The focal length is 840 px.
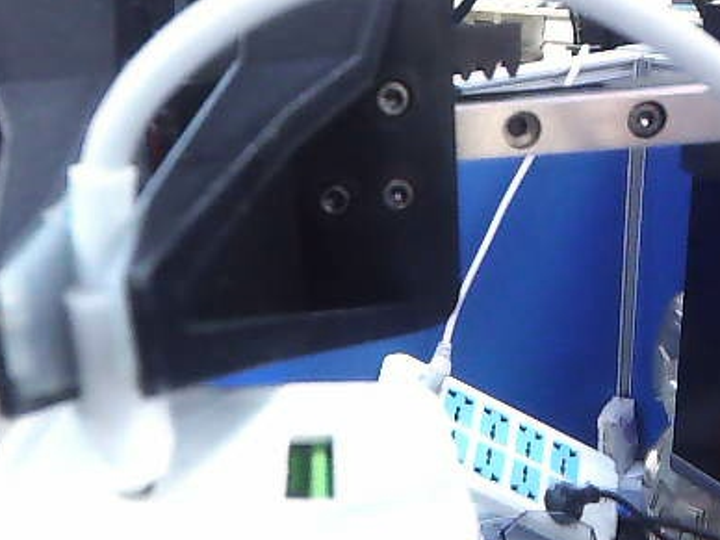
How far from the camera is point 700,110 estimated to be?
0.468ft

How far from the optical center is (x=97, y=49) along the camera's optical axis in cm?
12.7

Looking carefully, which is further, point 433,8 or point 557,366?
point 557,366

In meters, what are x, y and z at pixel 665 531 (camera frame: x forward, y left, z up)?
(0.770, -0.272, -0.234)

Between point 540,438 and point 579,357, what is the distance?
5.18 inches

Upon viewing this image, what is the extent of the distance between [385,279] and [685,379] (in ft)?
1.882

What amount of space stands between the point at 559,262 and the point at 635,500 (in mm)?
243

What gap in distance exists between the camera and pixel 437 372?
0.783m

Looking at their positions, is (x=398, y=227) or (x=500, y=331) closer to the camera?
(x=398, y=227)

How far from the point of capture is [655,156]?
841 millimetres

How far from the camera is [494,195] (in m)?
0.812

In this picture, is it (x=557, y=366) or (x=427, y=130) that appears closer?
(x=427, y=130)

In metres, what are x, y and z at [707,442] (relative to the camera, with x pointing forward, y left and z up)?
(0.650, -0.261, -0.130)

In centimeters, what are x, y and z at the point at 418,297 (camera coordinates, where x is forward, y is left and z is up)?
(13.8, -1.0, -0.5)

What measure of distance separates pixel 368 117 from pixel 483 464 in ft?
2.330

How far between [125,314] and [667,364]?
75.1cm

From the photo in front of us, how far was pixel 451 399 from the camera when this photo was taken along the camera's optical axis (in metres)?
0.817

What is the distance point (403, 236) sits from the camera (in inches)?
5.30

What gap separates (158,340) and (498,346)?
0.821 m

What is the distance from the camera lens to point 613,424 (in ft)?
3.140

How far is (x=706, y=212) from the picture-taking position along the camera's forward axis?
58.2 cm
